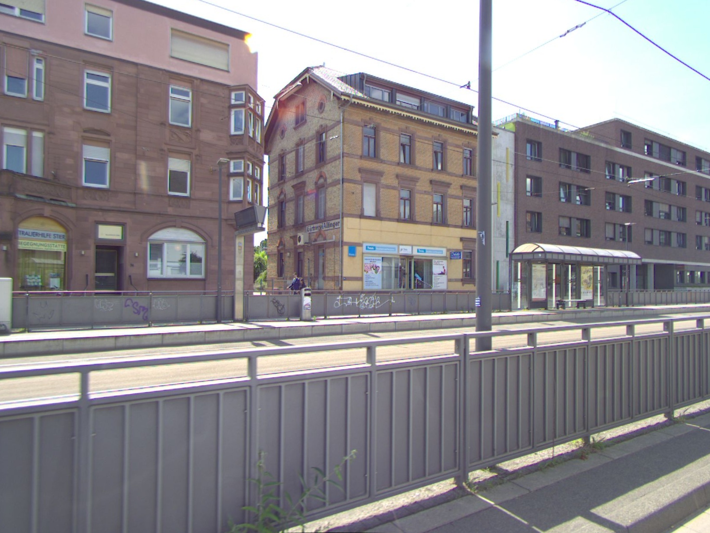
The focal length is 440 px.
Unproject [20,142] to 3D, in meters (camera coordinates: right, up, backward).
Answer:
(-14.65, 5.21, -18.46)

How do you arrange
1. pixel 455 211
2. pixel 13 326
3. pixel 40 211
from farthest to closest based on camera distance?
pixel 455 211, pixel 40 211, pixel 13 326

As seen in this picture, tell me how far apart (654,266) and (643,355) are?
5862 centimetres

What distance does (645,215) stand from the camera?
49.1 meters

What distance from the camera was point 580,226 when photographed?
42624mm

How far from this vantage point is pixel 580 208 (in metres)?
41.7

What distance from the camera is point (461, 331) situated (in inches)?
494

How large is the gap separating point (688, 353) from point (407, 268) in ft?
102

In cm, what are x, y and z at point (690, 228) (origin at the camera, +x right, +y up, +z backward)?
(4038, 441, -5482)

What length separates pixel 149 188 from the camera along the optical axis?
20888 millimetres

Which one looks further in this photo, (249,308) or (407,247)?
(407,247)

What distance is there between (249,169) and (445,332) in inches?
607

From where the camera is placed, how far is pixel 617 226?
4540cm

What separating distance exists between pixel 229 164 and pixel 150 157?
3962 mm

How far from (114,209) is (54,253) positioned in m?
3.15

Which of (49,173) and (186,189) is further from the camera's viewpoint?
(186,189)

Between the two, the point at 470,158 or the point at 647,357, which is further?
the point at 647,357

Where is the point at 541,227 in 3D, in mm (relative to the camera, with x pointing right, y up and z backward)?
(16004, 3238, -38472)

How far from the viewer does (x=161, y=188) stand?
2119cm

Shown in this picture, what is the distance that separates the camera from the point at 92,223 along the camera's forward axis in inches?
771

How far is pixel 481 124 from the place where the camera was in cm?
314

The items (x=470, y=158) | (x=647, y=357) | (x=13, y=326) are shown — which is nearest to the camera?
(x=470, y=158)

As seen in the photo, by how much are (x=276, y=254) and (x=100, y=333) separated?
2605 cm
